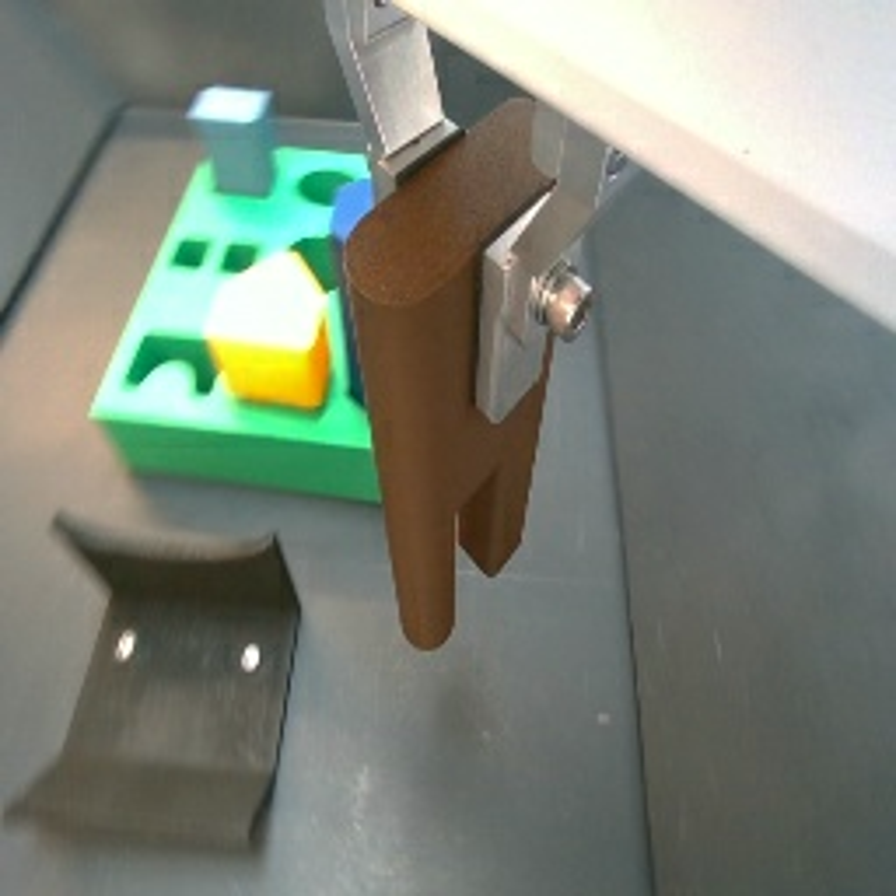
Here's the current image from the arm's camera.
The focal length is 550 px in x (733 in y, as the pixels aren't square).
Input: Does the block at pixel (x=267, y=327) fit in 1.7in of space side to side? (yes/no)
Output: No.
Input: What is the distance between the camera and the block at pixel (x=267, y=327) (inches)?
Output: 12.4in.
